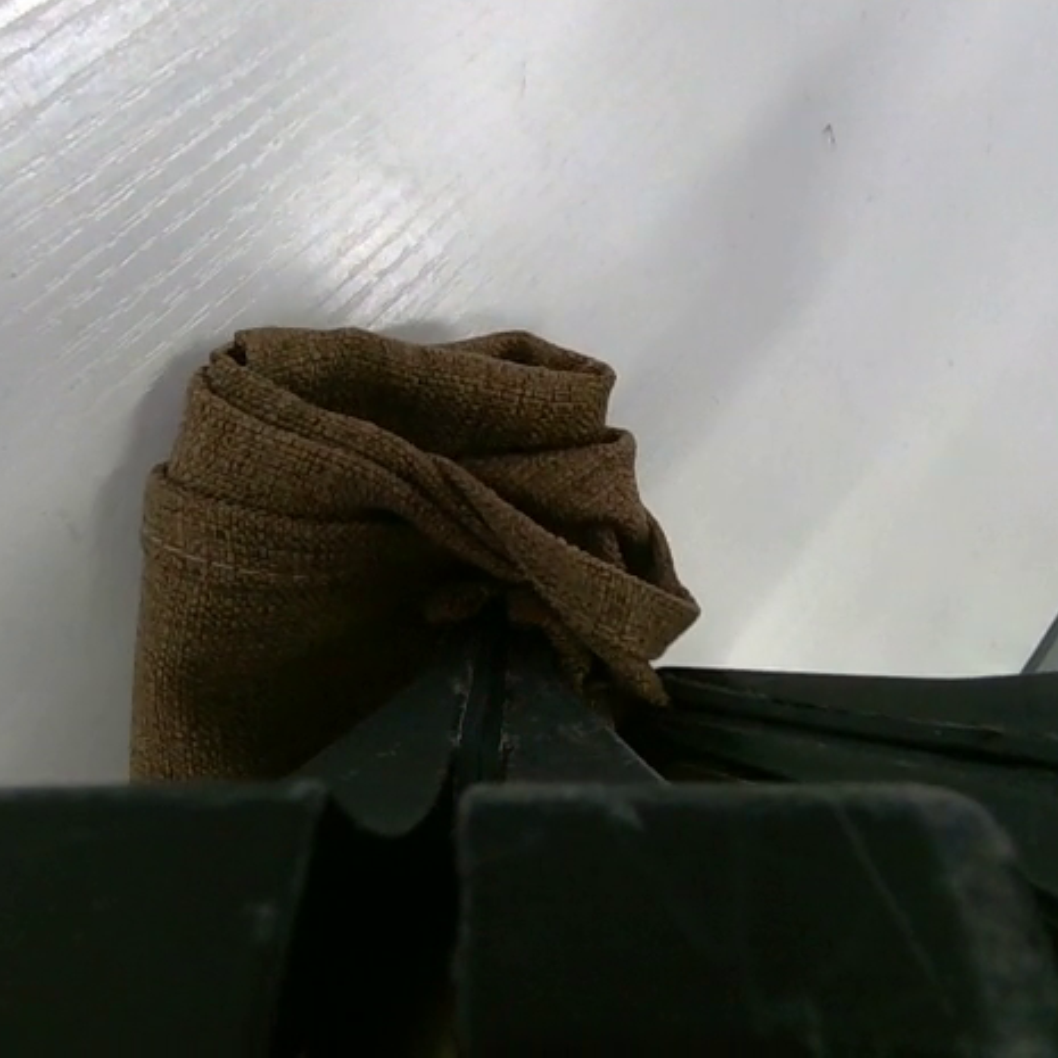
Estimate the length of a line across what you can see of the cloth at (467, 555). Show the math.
Actual size ≈ 8.0 cm
Edge pixels: (146, 555), (670, 555)
Apparent size = 670 - 146 = 524 px
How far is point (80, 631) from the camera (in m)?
0.122
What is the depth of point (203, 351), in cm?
12.2
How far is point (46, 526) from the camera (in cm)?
11.6
